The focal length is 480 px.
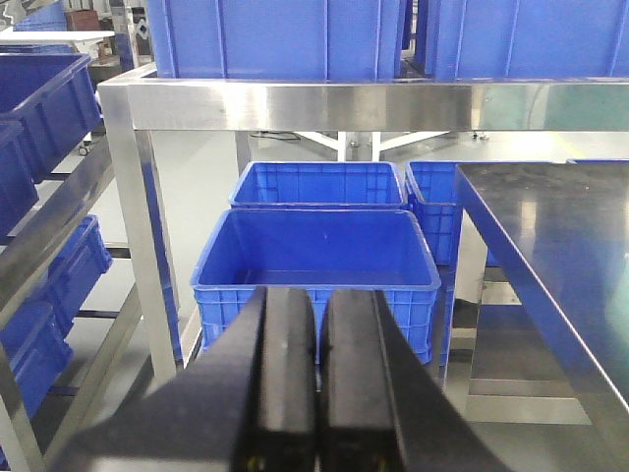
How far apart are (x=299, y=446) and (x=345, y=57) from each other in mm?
594

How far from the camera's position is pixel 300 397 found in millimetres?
81

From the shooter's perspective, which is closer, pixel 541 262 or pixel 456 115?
pixel 541 262

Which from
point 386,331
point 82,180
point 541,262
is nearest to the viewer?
point 386,331

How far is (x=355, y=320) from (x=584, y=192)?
549 mm

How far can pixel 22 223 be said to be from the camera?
944 mm

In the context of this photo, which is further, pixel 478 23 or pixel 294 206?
pixel 294 206

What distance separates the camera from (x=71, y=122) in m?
1.136

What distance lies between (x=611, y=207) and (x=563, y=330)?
24.1 centimetres

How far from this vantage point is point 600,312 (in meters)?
0.353

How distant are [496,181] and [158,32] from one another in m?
0.454

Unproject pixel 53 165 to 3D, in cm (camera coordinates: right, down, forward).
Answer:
(-53.7, -10.2, 105.1)

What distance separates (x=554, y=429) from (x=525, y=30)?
0.955 m

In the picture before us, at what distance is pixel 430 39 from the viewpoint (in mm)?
641

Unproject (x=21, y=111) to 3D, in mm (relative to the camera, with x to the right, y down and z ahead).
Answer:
(-541, -194, 939)

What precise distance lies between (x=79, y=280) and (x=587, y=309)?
117.2cm

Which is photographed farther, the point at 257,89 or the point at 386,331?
the point at 257,89

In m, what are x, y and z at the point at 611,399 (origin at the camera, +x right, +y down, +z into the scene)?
(0.179, 0.109, 0.284)

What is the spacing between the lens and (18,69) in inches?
47.38

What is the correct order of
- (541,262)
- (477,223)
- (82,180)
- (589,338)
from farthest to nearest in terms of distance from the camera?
1. (82,180)
2. (477,223)
3. (541,262)
4. (589,338)

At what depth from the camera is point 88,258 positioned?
4.201ft

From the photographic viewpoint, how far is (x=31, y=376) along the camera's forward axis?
98.7 centimetres

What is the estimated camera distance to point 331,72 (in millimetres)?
627
